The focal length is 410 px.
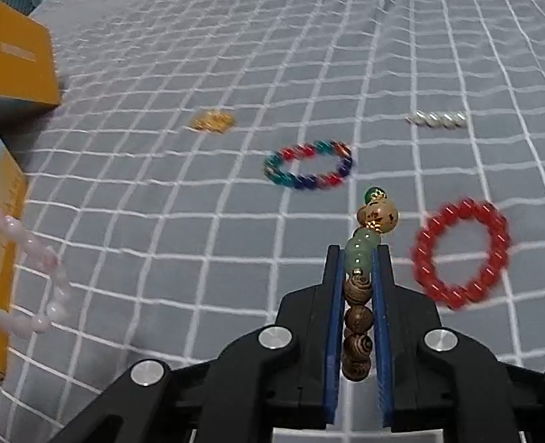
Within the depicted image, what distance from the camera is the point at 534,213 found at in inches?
9.49

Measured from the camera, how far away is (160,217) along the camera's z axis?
32.7 centimetres

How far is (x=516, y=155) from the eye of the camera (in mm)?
278

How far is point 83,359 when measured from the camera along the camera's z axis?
0.265 m

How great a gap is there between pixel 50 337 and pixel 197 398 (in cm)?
27.5

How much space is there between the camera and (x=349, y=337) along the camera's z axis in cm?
10.9

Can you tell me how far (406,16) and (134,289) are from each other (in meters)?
0.473

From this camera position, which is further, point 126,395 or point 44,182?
point 44,182

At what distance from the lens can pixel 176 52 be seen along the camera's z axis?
54.0 cm

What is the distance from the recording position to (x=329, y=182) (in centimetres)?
30.7

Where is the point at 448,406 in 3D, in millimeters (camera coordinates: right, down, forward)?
(28, 34, 61)

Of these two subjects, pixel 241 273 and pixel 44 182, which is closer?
pixel 241 273

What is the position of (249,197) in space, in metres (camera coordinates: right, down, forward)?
(-0.018, -0.018, 0.317)

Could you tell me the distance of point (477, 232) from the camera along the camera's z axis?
9.85 inches

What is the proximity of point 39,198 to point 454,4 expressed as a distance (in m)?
0.588

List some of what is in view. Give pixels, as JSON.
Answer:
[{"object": "brown bead bracelet", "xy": [360, 325]}]

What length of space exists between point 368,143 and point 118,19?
651 mm
